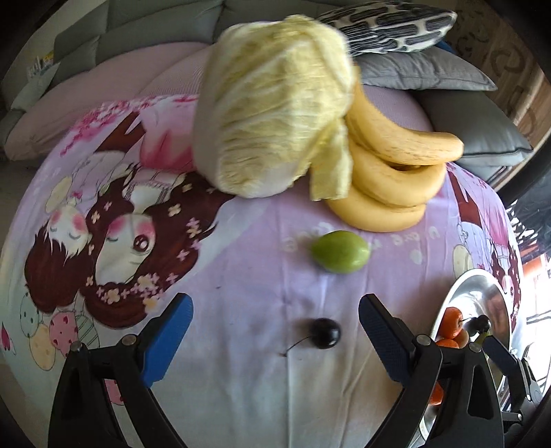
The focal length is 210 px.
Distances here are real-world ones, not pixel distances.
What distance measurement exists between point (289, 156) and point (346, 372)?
18.4 cm

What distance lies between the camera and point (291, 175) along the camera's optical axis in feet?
0.528

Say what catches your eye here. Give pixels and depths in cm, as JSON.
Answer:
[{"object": "dark cherry", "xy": [326, 333], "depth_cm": 15.4}, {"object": "pale cabbage", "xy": [272, 117], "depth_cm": 10.3}, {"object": "small green fruit", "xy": [340, 252], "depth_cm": 17.1}]

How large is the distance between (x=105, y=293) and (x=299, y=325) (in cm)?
19.4

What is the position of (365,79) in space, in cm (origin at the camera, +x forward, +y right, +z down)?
(33.2, 19.7, -34.2)

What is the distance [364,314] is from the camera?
10.3 centimetres

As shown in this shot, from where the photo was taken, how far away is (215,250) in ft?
0.616

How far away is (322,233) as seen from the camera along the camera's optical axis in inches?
8.02

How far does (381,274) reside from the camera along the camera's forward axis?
19.5cm

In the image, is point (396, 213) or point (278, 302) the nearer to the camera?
point (278, 302)

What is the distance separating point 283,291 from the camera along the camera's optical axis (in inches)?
7.05

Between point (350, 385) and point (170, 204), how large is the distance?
0.826 ft

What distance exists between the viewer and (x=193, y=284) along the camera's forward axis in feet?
0.571

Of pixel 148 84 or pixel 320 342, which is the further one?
pixel 148 84

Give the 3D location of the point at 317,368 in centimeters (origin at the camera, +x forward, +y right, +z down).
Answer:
(15.5, 3.7, 11.3)

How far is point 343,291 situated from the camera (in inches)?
7.29

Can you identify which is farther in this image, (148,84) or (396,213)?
(148,84)

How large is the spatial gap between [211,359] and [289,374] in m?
0.067
